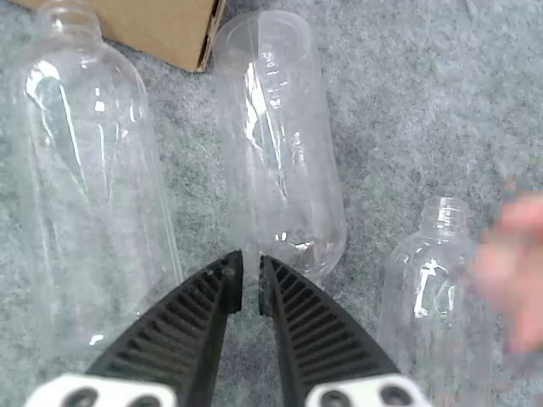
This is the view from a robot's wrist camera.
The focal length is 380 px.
1. Work out whether the surface at (405, 92) or the surface at (39, 30) is the more distant one.
(A) the surface at (405, 92)
(B) the surface at (39, 30)
A
2. Camera-to-surface at (209, 75) range?
(A) 17.1 centimetres
(B) 10.8 centimetres
A
3. Kindly provide the distance between the surface at (405, 92) and the surface at (452, 235).
(A) 2.6 centimetres
(B) 7.8 centimetres
(C) 4.5 centimetres
(D) 13.6 centimetres
B
4. Determine whether the surface at (452, 235) or the surface at (262, 367) is closer to the camera.
(A) the surface at (452, 235)
(B) the surface at (262, 367)
B
5. For my depth test, please say which of the surface at (310, 265) and the surface at (471, 250) is the farther object.
(A) the surface at (310, 265)
(B) the surface at (471, 250)
B
